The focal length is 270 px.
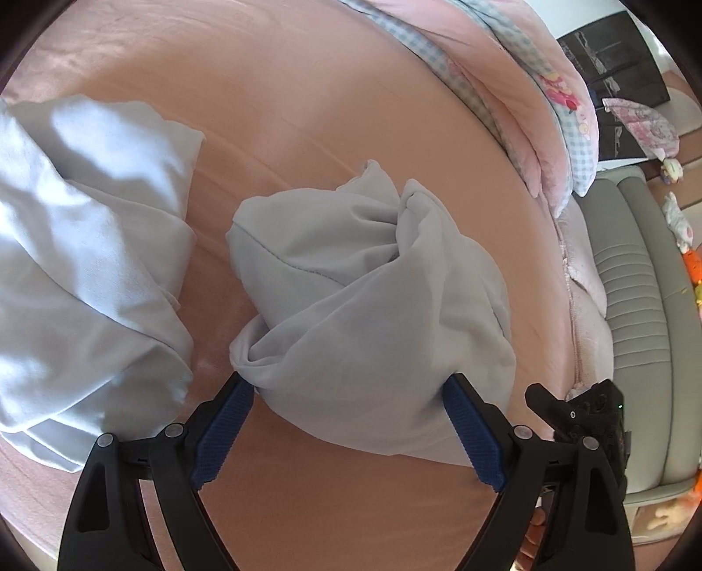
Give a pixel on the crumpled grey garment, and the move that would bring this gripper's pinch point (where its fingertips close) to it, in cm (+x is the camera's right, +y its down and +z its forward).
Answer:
(363, 286), offset (0.6, -3.9, -4.3)

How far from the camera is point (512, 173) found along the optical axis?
502mm

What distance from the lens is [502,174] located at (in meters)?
0.439

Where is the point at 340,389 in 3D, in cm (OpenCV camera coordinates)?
(-0.2, 3.2, 9.2)

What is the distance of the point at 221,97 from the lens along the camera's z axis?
0.148 metres

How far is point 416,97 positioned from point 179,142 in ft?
1.274

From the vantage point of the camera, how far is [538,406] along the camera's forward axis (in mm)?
125

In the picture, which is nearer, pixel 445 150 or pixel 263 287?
pixel 263 287

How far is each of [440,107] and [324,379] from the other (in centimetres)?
49.0

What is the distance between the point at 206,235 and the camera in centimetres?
12.7

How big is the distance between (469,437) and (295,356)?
0.067 metres

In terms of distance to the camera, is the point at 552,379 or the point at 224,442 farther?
the point at 552,379

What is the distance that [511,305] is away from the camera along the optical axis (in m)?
0.299

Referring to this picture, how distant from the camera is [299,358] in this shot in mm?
87

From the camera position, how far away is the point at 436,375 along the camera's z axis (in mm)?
99

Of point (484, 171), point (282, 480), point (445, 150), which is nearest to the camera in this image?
point (282, 480)

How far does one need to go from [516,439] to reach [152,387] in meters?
0.121

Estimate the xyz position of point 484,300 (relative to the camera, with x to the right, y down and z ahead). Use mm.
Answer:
(66, 0, 117)
